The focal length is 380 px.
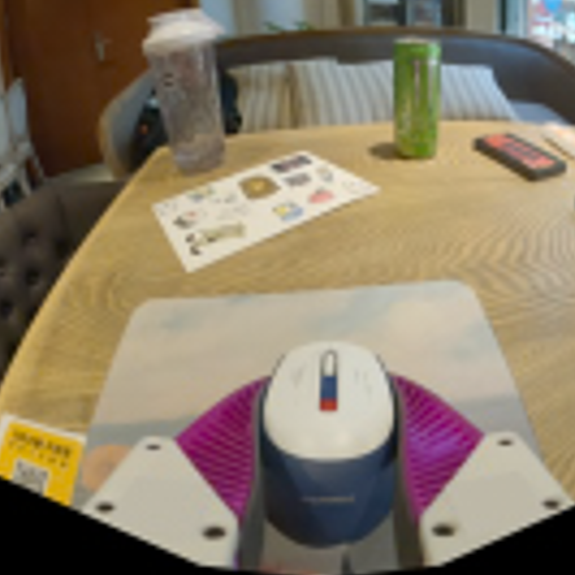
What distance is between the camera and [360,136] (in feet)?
1.707

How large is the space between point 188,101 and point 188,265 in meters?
0.228

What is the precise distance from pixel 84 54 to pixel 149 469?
10.923 ft

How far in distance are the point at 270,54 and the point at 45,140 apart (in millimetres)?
2523

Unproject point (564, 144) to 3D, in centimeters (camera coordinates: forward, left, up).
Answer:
(42.3, -41.2, 20.1)

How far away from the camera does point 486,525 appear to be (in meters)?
0.062

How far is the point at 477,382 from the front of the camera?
0.202m

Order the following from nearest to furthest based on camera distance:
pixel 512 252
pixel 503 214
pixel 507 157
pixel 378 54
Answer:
1. pixel 512 252
2. pixel 503 214
3. pixel 507 157
4. pixel 378 54

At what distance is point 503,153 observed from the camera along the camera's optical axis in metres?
0.404

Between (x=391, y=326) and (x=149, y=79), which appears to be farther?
(x=149, y=79)

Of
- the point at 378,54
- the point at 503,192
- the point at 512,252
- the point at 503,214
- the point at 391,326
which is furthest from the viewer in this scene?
the point at 378,54

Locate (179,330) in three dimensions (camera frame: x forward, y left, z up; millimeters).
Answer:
(270, 79, -33)

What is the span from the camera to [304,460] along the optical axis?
0.363 ft

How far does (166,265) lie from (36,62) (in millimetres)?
3337

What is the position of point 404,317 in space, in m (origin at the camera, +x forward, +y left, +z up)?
(0.251, -0.079, -0.022)

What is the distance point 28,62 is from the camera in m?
2.201

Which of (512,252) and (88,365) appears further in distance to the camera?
(512,252)

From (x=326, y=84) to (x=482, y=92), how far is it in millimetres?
545

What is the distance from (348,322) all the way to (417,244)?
108 millimetres

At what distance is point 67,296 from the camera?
320 millimetres

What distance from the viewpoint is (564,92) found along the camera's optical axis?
102.4 cm

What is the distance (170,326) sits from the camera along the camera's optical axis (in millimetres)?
274

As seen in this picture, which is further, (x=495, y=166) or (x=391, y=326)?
(x=495, y=166)
